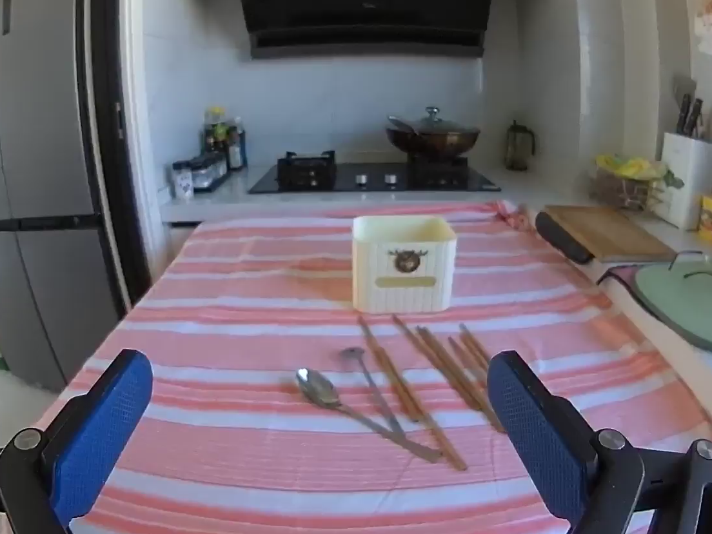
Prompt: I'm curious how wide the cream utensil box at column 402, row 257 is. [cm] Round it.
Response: approximately 16 centimetres

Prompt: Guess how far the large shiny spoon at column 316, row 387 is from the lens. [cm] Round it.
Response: approximately 47 centimetres

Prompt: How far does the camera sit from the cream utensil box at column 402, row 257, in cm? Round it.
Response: approximately 59 centimetres

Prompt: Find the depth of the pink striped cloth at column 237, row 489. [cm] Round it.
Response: approximately 32 centimetres

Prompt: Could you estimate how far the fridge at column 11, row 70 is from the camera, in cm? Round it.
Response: approximately 90 centimetres

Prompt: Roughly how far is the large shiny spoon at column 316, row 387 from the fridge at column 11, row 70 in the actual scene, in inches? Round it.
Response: approximately 51 inches

